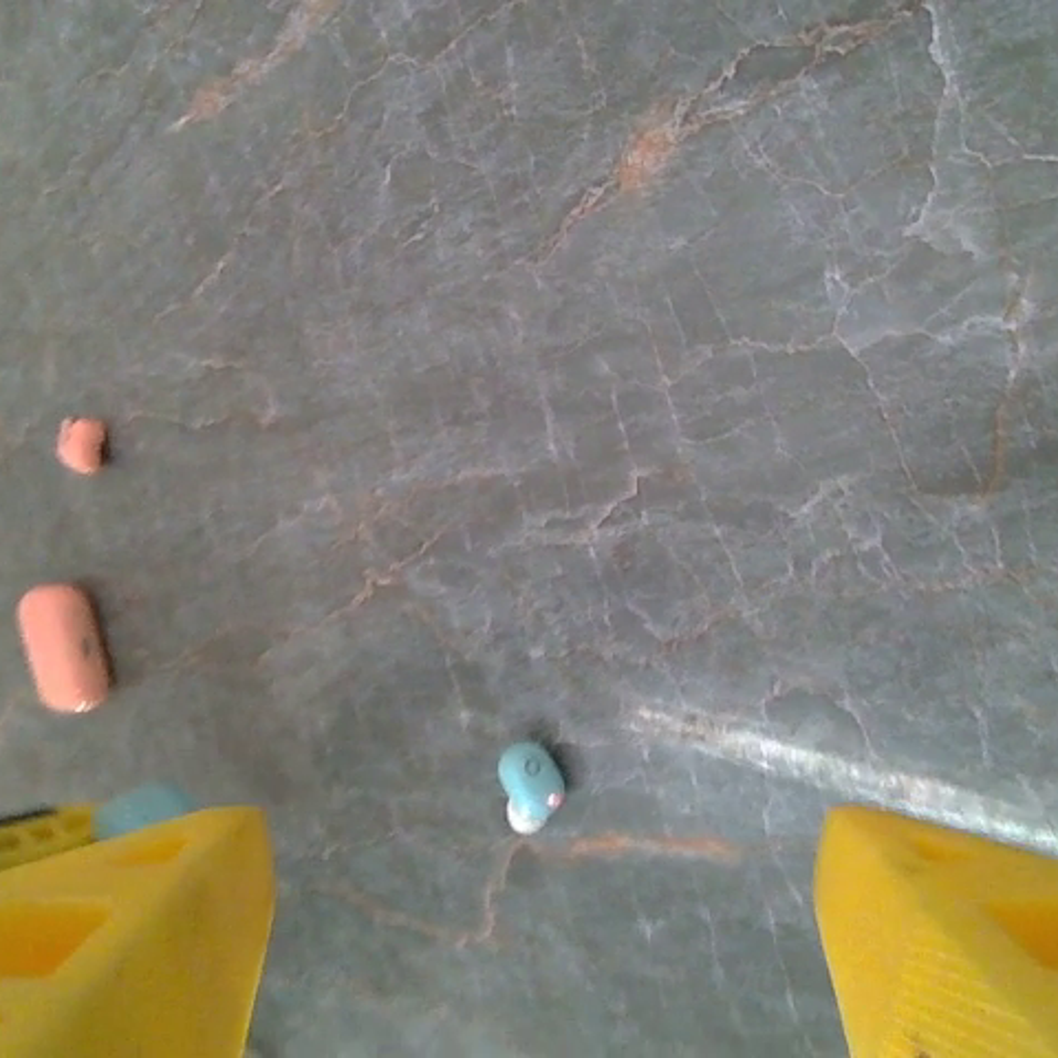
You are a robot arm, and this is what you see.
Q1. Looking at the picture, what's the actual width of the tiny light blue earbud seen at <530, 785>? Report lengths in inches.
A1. 0.7 in

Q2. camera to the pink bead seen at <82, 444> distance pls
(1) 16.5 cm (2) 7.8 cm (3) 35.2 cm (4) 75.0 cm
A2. 3

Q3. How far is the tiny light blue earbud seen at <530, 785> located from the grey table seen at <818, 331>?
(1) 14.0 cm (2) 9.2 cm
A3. 1

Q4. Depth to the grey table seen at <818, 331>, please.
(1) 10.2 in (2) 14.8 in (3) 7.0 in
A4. 3

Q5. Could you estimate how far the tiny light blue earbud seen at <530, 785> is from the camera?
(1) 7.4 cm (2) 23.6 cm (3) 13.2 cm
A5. 2

